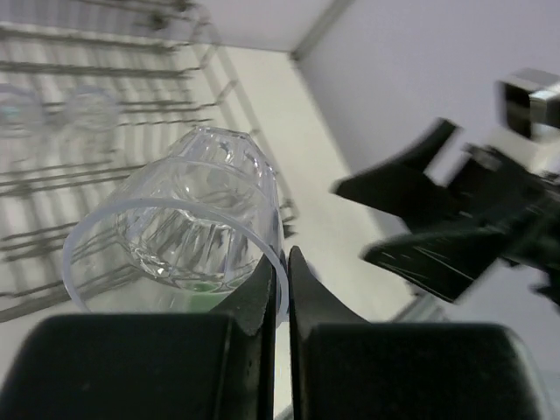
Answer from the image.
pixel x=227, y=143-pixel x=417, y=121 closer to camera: Pixel x=227, y=143.
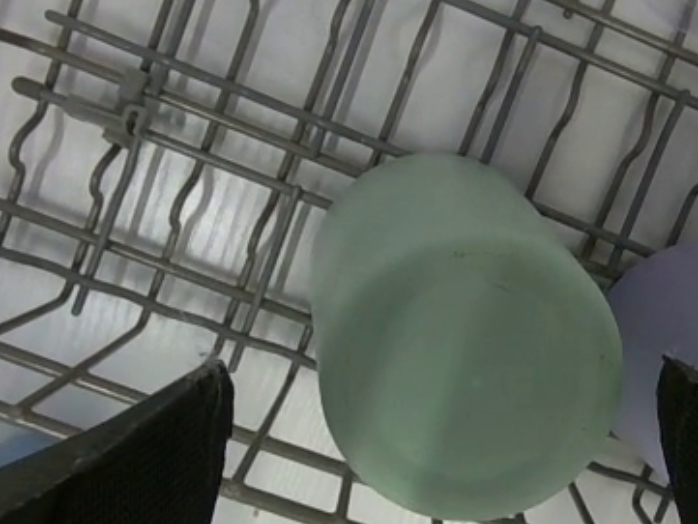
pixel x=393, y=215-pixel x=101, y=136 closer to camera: Pixel x=393, y=215.
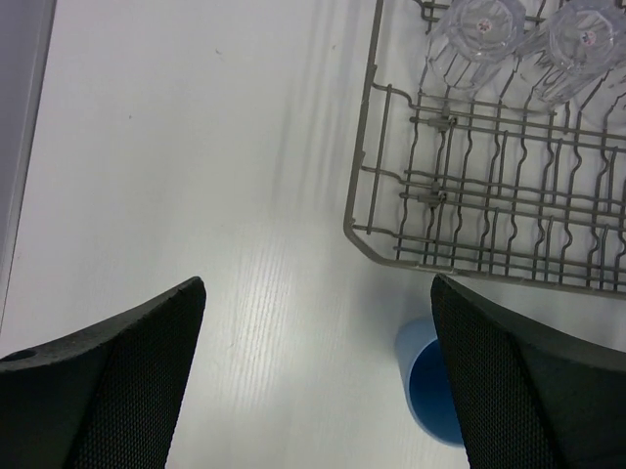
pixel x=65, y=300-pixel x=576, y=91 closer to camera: Pixel x=576, y=91.
